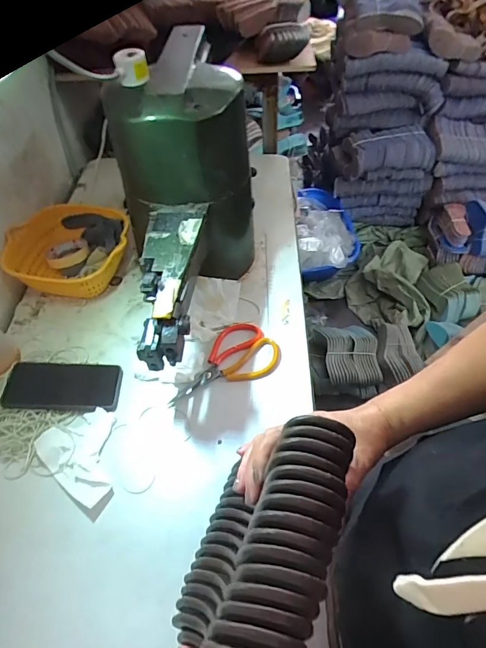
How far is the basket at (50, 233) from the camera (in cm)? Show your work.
Endpoints: (1, 250), (125, 249)
Real span ≈ 23.5 cm
Span in the image = √((125 - 1)² + (250 - 249)²) = 124 px
Focal length ≈ 400 px
Depth = focal length × real span / span in the image = 400 × 23.5 / 124 = 75.8 cm
